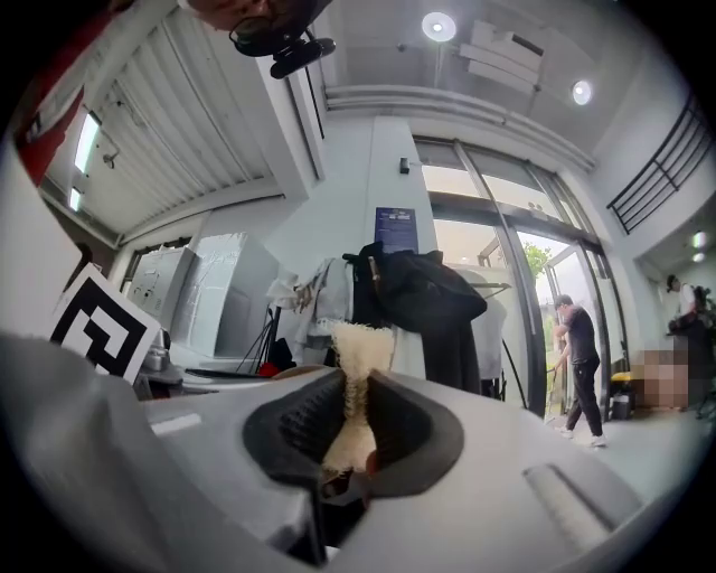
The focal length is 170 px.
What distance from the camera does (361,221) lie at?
1227 millimetres

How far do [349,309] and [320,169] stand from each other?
146.9cm

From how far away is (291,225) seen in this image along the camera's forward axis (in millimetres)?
1284

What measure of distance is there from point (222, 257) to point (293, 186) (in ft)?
2.975

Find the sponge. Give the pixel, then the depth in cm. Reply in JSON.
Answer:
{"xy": [360, 356], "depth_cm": 9.8}

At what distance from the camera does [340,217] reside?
1.265 meters

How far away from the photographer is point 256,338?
913 millimetres

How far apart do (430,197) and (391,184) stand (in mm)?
548

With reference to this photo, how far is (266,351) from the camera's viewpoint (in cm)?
71.0

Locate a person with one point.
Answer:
[582,365]

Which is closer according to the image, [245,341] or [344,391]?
[344,391]

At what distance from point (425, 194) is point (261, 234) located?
144.8cm

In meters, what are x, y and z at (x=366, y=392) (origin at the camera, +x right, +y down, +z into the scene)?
(0.004, 0.067, 0.095)

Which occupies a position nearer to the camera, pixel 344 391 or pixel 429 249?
pixel 344 391

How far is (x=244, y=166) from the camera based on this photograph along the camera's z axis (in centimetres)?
129.0

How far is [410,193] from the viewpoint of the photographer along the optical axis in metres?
1.305

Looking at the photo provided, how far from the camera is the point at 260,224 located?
4.364 ft

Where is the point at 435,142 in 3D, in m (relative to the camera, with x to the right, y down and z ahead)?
(1.419, -2.682, 2.420)

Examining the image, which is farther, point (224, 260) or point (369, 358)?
point (224, 260)
